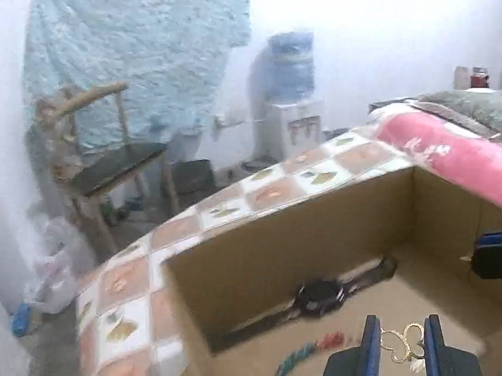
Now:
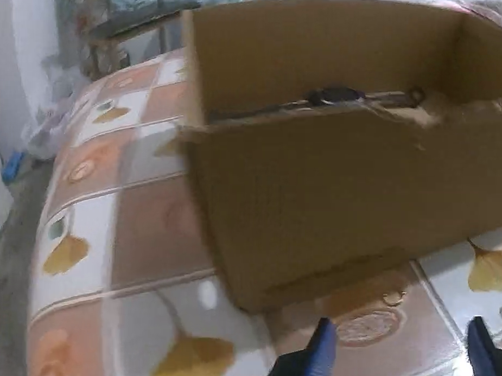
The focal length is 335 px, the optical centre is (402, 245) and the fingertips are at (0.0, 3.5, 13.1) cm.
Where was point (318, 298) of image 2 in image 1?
out of view
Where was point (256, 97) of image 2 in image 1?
[247, 309]
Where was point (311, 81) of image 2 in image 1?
[290, 279]
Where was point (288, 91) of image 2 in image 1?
[274, 295]
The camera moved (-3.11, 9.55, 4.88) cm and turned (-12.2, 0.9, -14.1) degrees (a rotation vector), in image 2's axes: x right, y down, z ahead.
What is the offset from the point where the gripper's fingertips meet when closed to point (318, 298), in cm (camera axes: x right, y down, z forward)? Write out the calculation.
In image 1: out of view, so can't triangulate
Depth: about 17.6 cm
Right of the camera: about -4.6 cm
Down from the camera: about 2.8 cm
Offset = (right, down, depth) - fingertips = (-4.6, 2.8, 17.6) - (0.0, 3.5, 13.1) = (-4.6, -0.7, 4.5) cm
Between the fingers? no
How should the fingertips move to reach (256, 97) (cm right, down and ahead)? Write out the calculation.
In image 1: (247, 309)
Lens distortion: too large to triangulate
Depth: about 26.8 cm
Right of the camera: about -13.6 cm
Down from the camera: about -13.8 cm
Offset = (right, down, depth) - fingertips = (-13.6, -13.8, 26.8) - (0.0, 3.5, 13.1) = (-13.6, -17.3, 13.7) cm
Between the fingers? no
